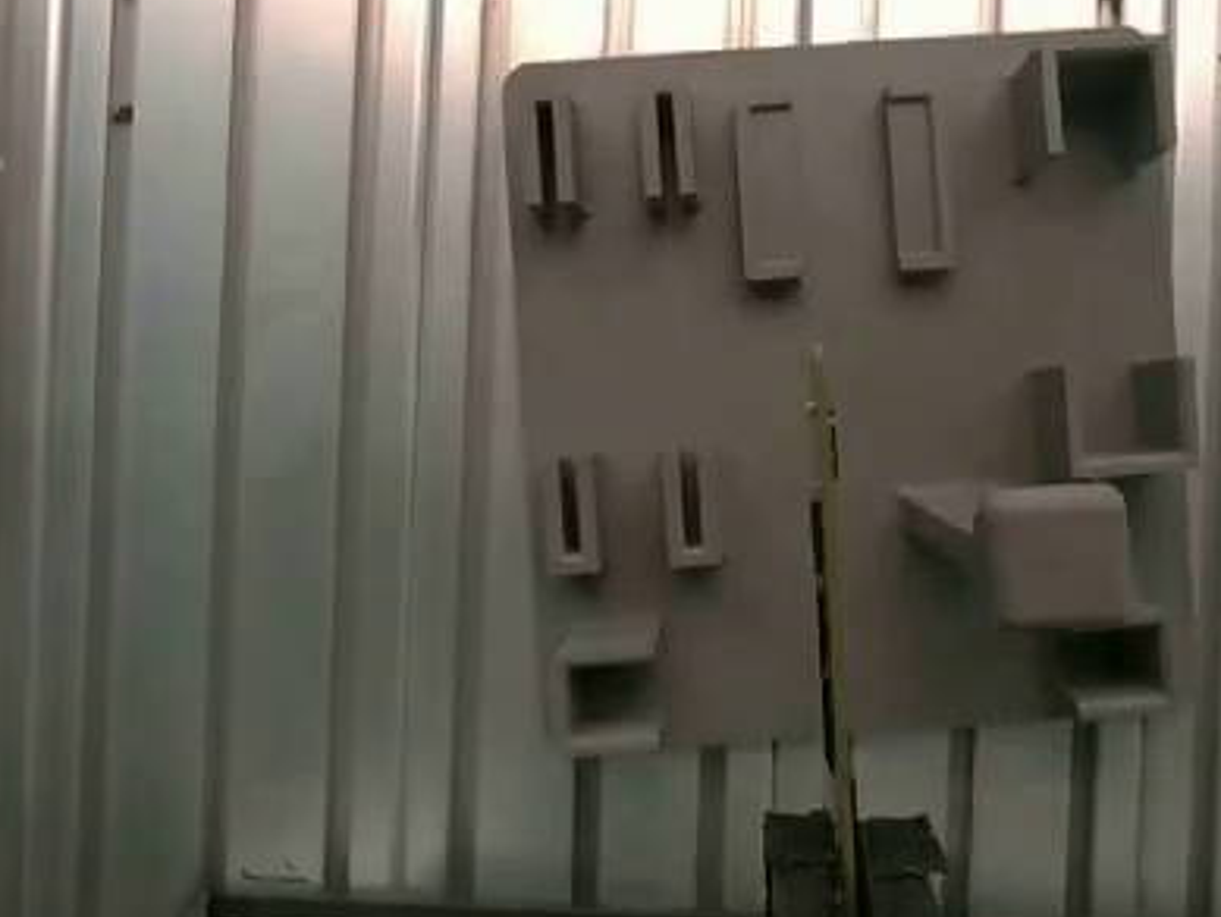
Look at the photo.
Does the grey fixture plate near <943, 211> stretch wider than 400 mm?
no
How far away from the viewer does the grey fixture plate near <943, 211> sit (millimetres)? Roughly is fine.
381 mm
